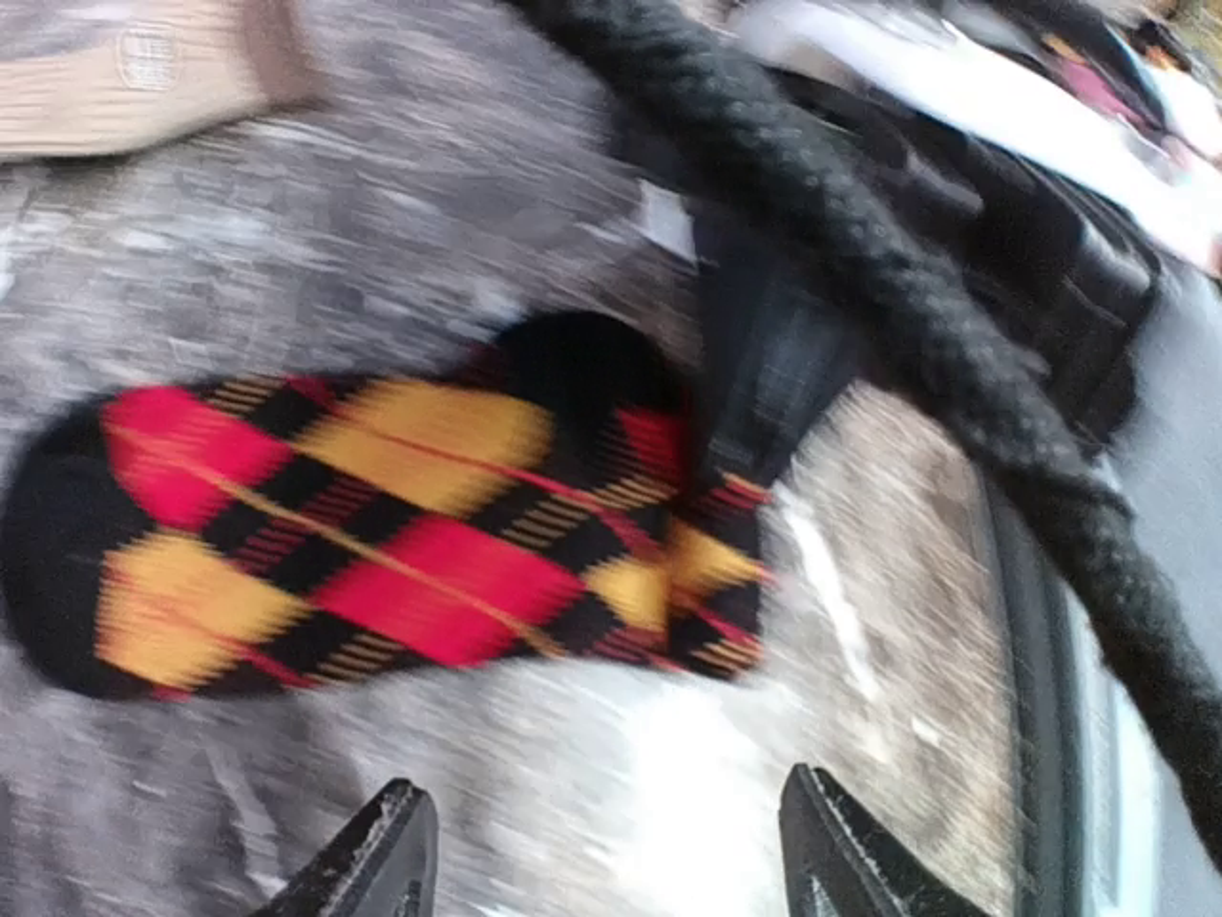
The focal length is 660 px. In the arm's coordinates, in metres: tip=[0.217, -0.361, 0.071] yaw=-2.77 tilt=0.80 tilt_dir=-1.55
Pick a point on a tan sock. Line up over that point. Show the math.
Tan sock: pixel (188, 65)
Spot straight below the gripper: (527, 762)
Gap right in the picture ≈ -0.128 m
Gap up in the picture ≈ 0.203 m
Picture right, in the arm's axes = (cos(yaw), sin(yaw)) = (cos(-2.77), sin(-2.77)) = (-0.932, -0.363)
Picture up, in the arm's axes = (-sin(yaw), cos(yaw)) = (0.363, -0.932)
Move = gap right × picture right + gap up × picture up = -0.128 × (-0.932, -0.363) + 0.203 × (0.363, -0.932) = (0.193, -0.143) m
Goal = tip + move = (0.217, -0.361) + (0.193, -0.143) = (0.410, -0.504) m
Length of the move = √(0.193² + (-0.143)²) = 0.240 m
Lined up to begin with (within 0.02 m)? 0.240 ≥ 0.02, so no
